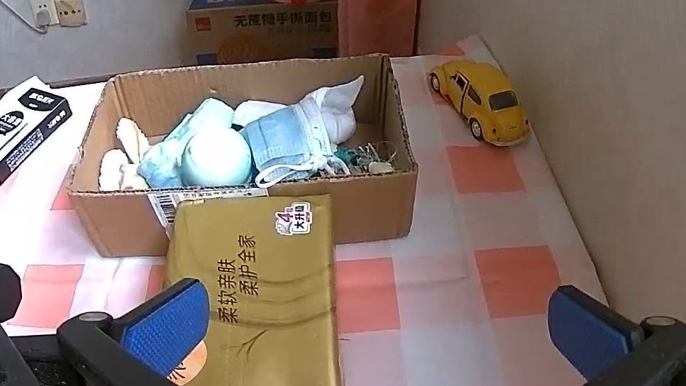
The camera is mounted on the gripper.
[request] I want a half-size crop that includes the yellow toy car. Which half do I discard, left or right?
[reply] left
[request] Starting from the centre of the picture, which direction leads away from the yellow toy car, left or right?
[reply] left
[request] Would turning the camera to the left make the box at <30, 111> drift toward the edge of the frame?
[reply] no
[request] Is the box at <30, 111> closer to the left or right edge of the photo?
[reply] left
